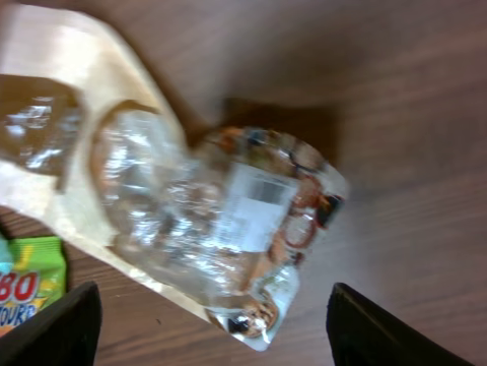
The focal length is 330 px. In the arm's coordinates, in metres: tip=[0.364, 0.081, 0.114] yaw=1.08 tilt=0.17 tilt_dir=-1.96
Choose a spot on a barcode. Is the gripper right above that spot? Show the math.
Barcode: at (261, 187)
Where the gripper would land: (241, 178)
Gap right in the image ≈ 0.011 m
Gap up in the image ≈ -0.004 m
Image right, in the arm's axes = (cos(yaw), sin(yaw)) = (cos(1.08), sin(1.08)) = (0.471, 0.882)
Image up, in the arm's axes = (-sin(yaw), cos(yaw)) = (-0.882, 0.471)
Move = gap right * image right + gap up * image up = 0.011 * (0.471, 0.882) + (-0.004) * (-0.882, 0.471) = (0.009, 0.008) m
Target = tip + move = (0.364, 0.081) + (0.009, 0.008) = (0.373, 0.089) m
Distance to move = sqrt(0.009^2 + 0.008^2) = 0.012 m
Lined up (within 0.02 m)? 0.012 < 0.02, so yes
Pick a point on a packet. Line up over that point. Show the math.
Packet: at (2, 300)
Where the gripper would land: (241, 178)
Gap right in the image ≈ -0.185 m
Gap up in the image ≈ -0.125 m
Image right, in the arm's axes = (cos(yaw), sin(yaw)) = (cos(1.08), sin(1.08)) = (0.471, 0.882)
Image up, in the arm's axes = (-sin(yaw), cos(yaw)) = (-0.882, 0.471)
Move = gap right * image right + gap up * image up = -0.185 * (0.471, 0.882) + (-0.125) * (-0.882, 0.471) = (0.023, -0.222) m
Target = tip + move = (0.364, 0.081) + (0.023, -0.222) = (0.387, -0.141) m
Distance to move = sqrt(0.023^2 + (-0.222)^2) = 0.223 m
Lined up already (within 0.02 m)? 0.223 >= 0.02, so no
